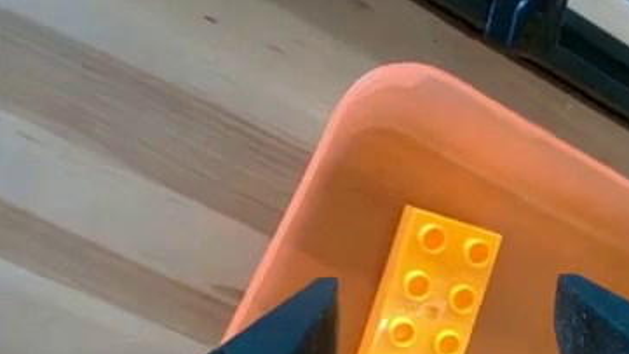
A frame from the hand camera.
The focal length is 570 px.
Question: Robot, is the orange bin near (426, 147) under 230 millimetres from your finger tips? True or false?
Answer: True

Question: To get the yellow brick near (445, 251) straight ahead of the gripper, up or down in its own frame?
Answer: Down

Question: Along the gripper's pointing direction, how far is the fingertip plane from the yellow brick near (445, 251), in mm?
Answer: 74 millimetres

